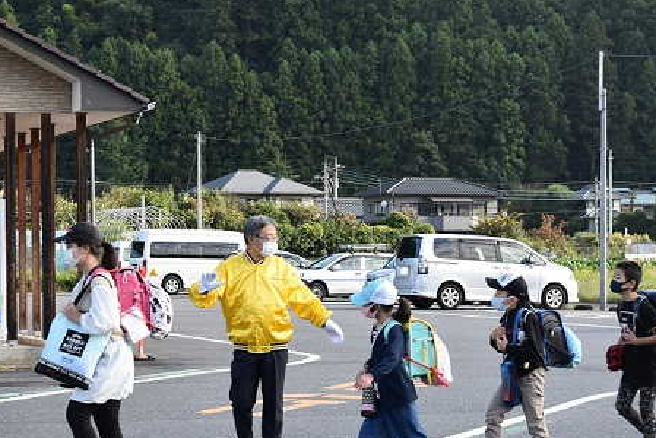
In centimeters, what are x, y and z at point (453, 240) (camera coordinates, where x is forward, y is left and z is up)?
(3512, -334, -56)

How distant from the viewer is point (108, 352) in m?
8.24

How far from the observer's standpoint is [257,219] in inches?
370

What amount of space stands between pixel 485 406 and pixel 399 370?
501 centimetres

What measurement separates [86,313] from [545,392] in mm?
8046

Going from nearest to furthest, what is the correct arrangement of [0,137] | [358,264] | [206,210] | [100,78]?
[100,78] < [0,137] < [358,264] < [206,210]

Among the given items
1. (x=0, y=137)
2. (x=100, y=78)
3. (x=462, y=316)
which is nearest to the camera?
(x=100, y=78)

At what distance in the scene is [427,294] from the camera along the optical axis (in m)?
34.8

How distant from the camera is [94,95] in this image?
19.5 metres

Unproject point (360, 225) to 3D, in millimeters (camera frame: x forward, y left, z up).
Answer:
(69165, -1682, -348)

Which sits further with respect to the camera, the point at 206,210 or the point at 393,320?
the point at 206,210

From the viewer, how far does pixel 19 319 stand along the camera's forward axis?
23.9m

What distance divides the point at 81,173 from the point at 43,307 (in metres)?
2.10

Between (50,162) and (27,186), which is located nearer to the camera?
(50,162)

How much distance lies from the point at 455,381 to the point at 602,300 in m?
20.2

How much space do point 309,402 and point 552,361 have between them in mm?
5202

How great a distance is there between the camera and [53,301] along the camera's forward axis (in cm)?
1949

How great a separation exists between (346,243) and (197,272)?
73.1ft

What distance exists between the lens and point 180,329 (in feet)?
90.8

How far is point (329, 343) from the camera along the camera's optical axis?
22802 millimetres

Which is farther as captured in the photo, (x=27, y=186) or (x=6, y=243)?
(x=27, y=186)

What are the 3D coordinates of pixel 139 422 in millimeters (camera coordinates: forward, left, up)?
(12187, 1744, -1885)

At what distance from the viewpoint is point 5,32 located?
18.8 m
